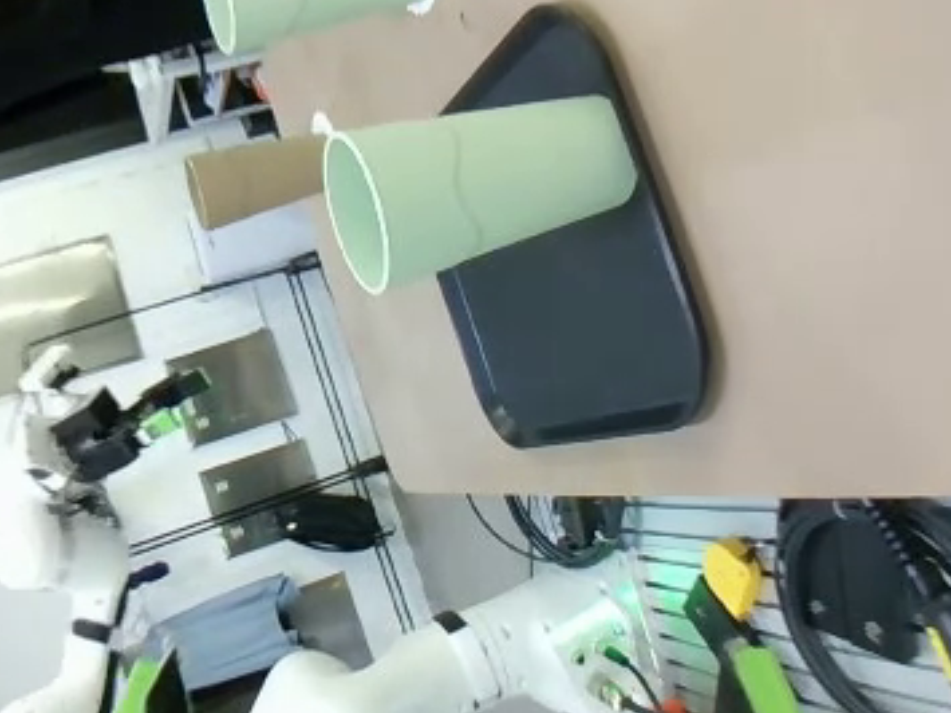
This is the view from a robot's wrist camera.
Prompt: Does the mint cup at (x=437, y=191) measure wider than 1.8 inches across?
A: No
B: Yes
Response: B

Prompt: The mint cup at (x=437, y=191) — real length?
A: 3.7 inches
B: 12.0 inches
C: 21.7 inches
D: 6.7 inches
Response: D

